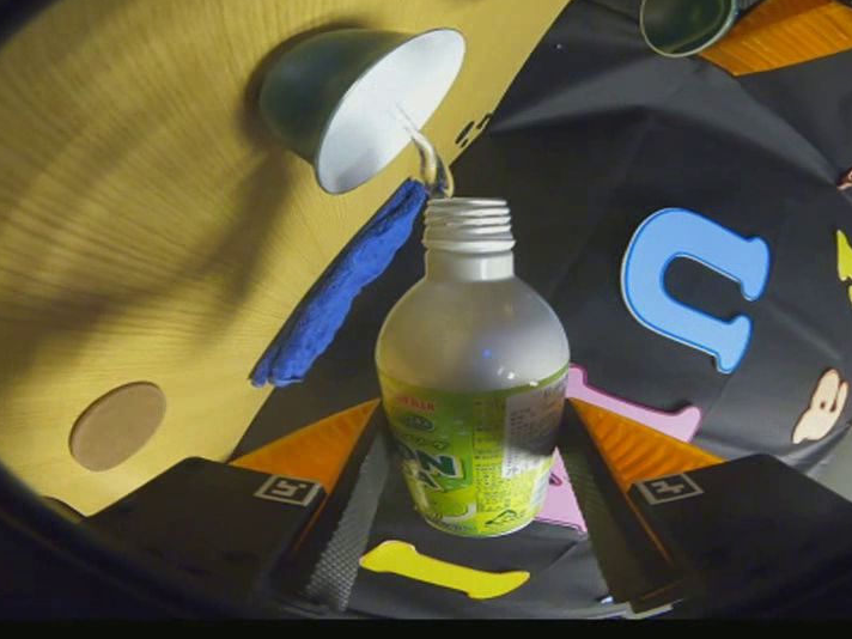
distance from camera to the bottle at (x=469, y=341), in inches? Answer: 4.0
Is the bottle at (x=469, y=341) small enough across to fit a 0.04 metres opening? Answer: no
